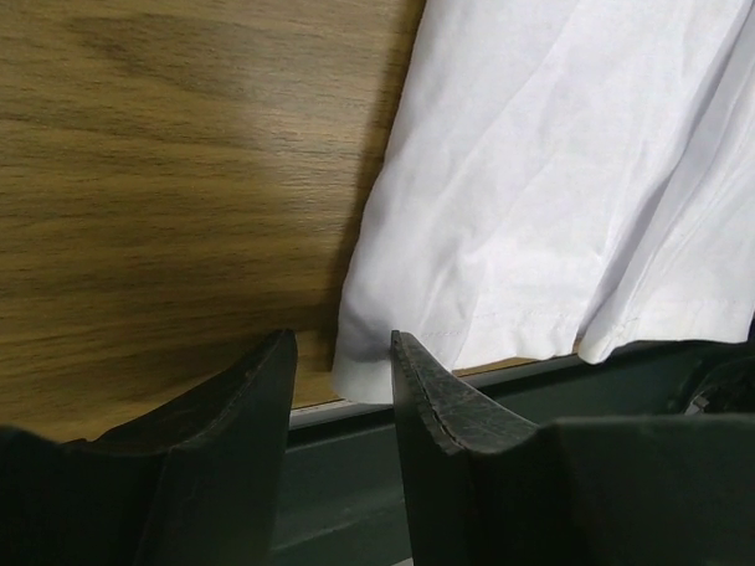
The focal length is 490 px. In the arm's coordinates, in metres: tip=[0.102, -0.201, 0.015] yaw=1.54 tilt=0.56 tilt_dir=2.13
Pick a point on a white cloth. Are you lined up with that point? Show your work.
White cloth: at (563, 193)
Where the gripper would land: (339, 336)
Offset right in the picture ≈ 0.085 m
Offset up in the picture ≈ 0.031 m
Picture right, in the arm's axes = (cos(yaw), sin(yaw)) = (cos(1.54), sin(1.54)) = (0.031, 1.000)
Picture up, in the arm's axes = (-sin(yaw), cos(yaw)) = (-1.000, 0.031)
Move = offset right × picture right + offset up × picture up = 0.085 × (0.031, 1.000) + 0.031 × (-1.000, 0.031) = (-0.028, 0.086) m
Target = tip + move = (0.102, -0.201) + (-0.028, 0.086) = (0.074, -0.115) m
Distance to move = √((-0.028)² + 0.086²) = 0.090 m
Lined up (within 0.02 m)? 0.090 ≥ 0.02, so no
